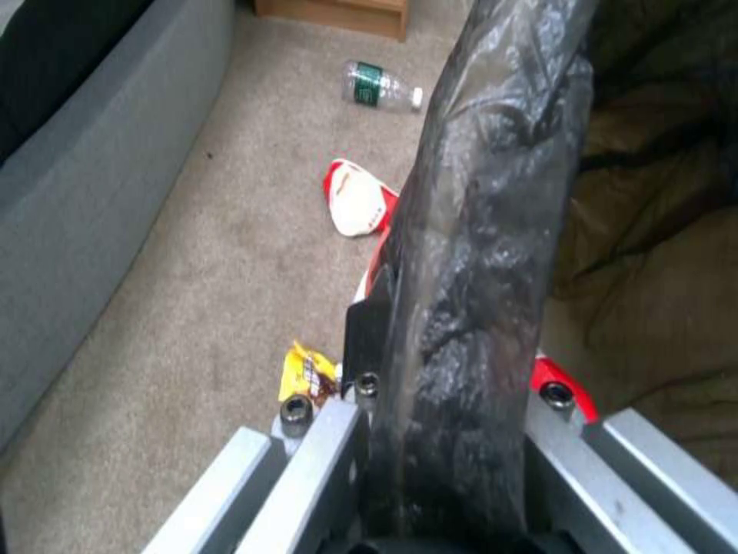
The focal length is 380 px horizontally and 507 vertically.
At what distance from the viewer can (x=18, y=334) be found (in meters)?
0.406

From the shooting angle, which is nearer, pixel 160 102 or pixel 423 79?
pixel 160 102

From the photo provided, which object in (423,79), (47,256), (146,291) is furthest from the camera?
(423,79)

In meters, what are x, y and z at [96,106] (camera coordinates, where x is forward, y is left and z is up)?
(0.465, 0.341, 0.168)

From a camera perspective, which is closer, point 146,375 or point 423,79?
point 146,375

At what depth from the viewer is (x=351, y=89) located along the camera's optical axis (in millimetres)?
841

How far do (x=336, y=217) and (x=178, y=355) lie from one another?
0.996 ft

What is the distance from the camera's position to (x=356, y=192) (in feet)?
2.207

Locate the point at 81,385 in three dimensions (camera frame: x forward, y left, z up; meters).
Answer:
(0.505, 0.389, -0.103)

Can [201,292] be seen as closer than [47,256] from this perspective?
No

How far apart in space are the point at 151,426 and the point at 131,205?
24.9 centimetres

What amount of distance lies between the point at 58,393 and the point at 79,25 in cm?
34.9

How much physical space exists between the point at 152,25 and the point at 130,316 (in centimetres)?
32.7

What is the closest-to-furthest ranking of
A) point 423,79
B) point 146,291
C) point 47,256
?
point 47,256 → point 146,291 → point 423,79

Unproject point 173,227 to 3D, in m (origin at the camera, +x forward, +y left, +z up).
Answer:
(0.644, 0.336, 0.074)

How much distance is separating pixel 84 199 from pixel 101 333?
0.518 feet

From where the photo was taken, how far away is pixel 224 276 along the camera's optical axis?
0.612 metres

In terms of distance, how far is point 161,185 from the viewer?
0.632 metres

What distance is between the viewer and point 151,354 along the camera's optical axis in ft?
1.763

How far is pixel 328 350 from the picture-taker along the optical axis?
0.571m

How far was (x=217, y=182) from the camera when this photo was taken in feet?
2.311

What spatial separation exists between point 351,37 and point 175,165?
54.9 centimetres

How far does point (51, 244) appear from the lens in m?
0.423
